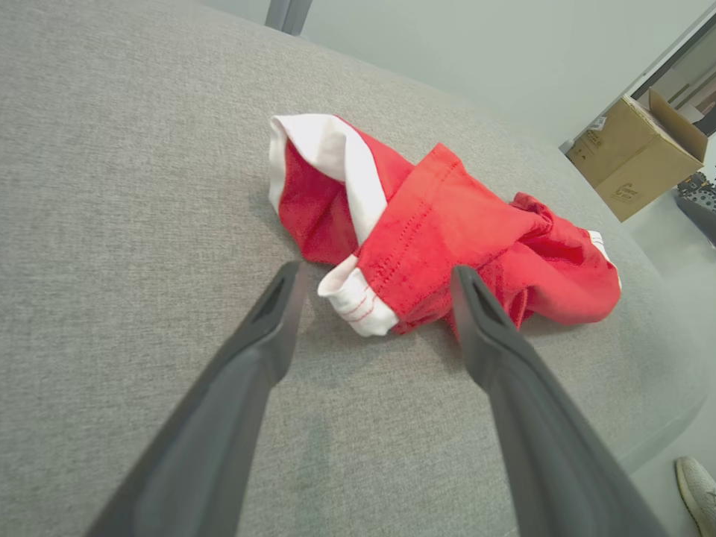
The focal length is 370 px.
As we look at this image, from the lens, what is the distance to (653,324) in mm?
380

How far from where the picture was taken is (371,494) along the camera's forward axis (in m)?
0.162

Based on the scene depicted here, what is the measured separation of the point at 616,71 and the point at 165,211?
1142 millimetres

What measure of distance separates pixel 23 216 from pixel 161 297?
63 millimetres

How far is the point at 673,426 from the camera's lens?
32.0 centimetres

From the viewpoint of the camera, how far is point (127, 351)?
0.139m

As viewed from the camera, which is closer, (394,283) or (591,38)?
(394,283)

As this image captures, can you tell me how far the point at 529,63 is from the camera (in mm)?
792

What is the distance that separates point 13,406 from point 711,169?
3.371 m

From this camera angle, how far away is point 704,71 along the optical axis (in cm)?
278.7

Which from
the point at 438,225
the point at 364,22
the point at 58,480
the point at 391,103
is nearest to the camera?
the point at 58,480

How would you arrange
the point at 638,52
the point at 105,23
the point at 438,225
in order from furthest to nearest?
the point at 638,52
the point at 105,23
the point at 438,225

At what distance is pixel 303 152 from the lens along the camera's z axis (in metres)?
0.164

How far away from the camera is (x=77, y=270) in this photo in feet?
0.472

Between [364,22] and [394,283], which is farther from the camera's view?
[364,22]

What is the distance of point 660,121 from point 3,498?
155.2 cm

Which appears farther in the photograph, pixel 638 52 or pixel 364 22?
pixel 638 52

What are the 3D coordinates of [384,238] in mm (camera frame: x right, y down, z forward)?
(12, -14, 160)

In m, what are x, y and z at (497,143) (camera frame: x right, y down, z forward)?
(0.168, -0.151, 0.424)

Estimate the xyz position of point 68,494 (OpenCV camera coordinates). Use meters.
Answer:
(-0.094, 0.073, 0.114)

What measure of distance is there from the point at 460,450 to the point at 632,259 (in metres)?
0.399

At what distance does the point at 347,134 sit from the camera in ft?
0.532

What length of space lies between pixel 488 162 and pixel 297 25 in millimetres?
452
